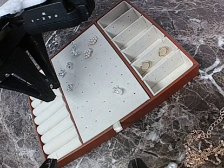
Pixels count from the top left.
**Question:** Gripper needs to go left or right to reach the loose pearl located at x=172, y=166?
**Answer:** Pretty sure it's right.

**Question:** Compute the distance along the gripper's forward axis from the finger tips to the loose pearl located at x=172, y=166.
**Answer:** Around 0.038 m forward.

